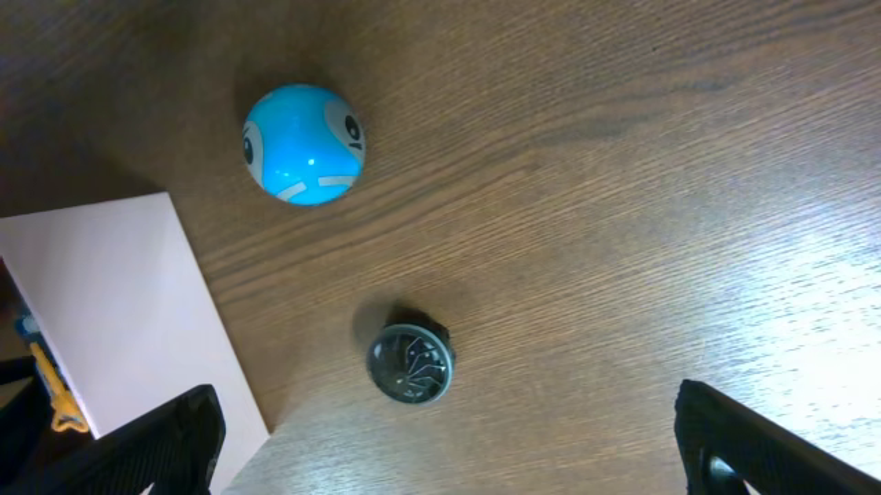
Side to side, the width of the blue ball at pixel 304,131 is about 58 mm.
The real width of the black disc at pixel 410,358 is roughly 51 mm.
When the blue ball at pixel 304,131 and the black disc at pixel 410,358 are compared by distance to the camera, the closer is the blue ball.
